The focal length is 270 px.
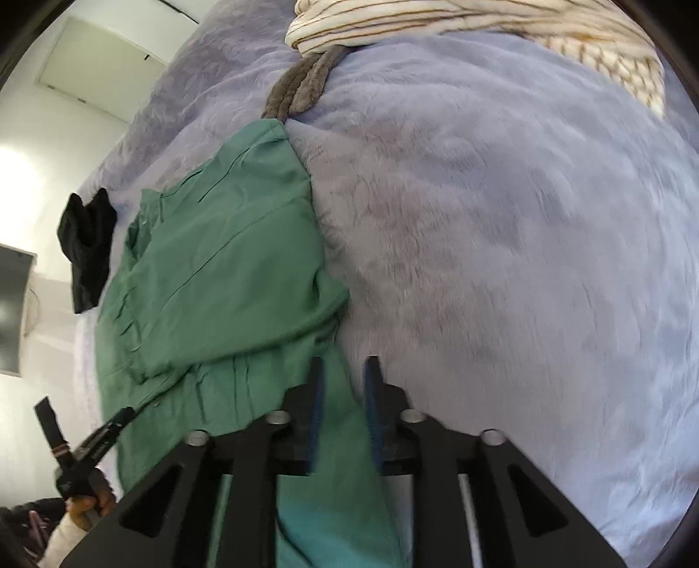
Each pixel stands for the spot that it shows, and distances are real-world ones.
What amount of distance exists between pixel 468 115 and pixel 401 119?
53mm

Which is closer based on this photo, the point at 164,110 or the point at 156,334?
the point at 156,334

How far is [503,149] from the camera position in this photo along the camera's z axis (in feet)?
0.424

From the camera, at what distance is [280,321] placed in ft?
0.561

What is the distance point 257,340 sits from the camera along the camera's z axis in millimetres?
174

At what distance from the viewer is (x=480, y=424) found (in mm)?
113

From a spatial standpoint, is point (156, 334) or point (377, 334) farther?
point (156, 334)

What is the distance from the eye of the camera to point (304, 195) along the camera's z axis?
0.650 ft

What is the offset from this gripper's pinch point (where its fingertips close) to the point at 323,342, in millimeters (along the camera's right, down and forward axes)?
(-14, -9, 33)

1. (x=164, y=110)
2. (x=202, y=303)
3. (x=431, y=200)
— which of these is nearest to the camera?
(x=431, y=200)

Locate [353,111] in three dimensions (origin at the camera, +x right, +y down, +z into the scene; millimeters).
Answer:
(8, -165, 199)

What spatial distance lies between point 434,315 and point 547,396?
0.249 feet

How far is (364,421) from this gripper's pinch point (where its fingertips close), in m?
0.035

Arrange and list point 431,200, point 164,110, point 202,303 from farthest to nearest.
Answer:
point 164,110 > point 202,303 > point 431,200

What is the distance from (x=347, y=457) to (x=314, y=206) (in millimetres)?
173

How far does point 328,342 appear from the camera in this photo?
0.531ft

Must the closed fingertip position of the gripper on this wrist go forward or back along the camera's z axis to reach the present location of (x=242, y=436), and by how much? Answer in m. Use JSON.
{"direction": "back", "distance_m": 0.061}

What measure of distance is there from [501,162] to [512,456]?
0.508 ft

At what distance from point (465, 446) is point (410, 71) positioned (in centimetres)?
28.1

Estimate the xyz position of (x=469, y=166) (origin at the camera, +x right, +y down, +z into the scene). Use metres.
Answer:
(0.079, -0.082, 0.142)

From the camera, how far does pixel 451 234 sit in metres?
0.141

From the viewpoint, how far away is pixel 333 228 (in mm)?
183

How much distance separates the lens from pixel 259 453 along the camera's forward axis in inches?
2.43

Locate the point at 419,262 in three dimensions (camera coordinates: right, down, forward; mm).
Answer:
(43, -20, 148)

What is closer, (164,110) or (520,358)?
(520,358)

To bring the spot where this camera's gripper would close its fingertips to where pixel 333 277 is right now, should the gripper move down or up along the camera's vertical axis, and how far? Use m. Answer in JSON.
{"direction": "up", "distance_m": 0.050}

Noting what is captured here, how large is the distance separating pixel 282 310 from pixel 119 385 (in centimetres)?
35.9
